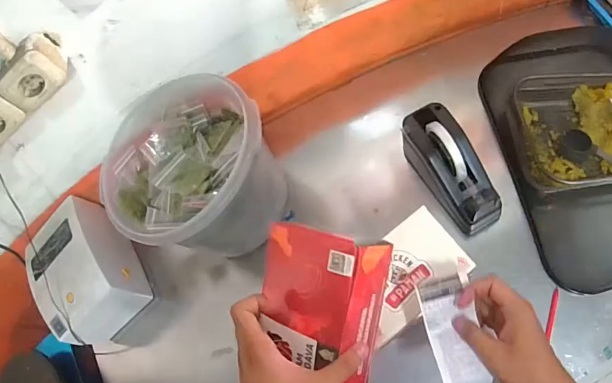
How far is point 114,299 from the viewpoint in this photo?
0.686 m

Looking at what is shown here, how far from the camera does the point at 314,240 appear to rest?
1.250 feet

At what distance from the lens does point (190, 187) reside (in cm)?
59.9

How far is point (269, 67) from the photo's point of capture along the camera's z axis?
0.727 meters

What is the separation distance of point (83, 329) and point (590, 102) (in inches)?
39.61

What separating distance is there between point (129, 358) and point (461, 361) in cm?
68.2

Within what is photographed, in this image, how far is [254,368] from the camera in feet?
1.118

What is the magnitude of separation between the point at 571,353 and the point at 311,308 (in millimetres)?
447

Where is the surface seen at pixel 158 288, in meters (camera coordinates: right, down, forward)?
(-0.299, 0.177, 0.805)

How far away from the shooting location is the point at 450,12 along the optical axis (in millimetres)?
727

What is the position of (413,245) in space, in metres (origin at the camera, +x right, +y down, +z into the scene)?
(0.140, 0.069, 0.543)

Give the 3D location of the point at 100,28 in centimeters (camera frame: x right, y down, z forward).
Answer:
(-29.0, -23.6, 51.6)

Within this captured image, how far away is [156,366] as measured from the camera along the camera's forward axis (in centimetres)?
77.7

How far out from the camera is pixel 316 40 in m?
0.710

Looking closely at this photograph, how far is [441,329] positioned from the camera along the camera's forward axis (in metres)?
0.405
